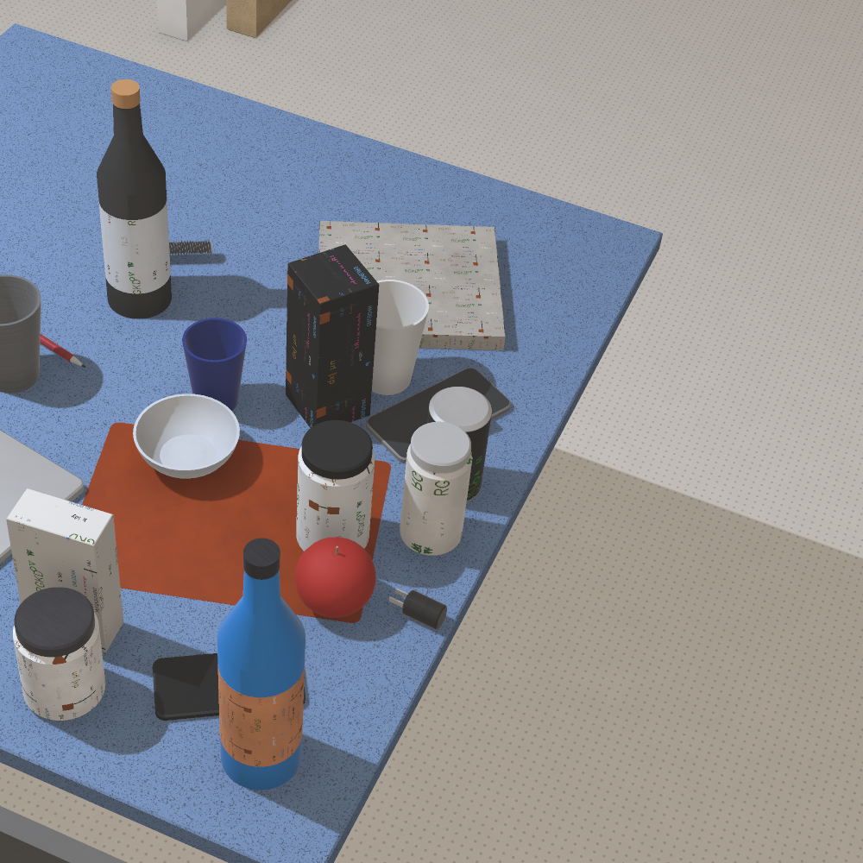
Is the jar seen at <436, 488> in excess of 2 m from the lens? no
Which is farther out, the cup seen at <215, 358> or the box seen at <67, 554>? The cup is the more distant one.
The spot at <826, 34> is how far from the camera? Roughly 4.19 m.
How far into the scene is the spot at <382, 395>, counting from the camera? I'd say 1.91 m.
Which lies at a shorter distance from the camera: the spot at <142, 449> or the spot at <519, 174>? The spot at <142, 449> is nearer the lens.
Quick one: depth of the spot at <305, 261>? 1.76 m from the camera.
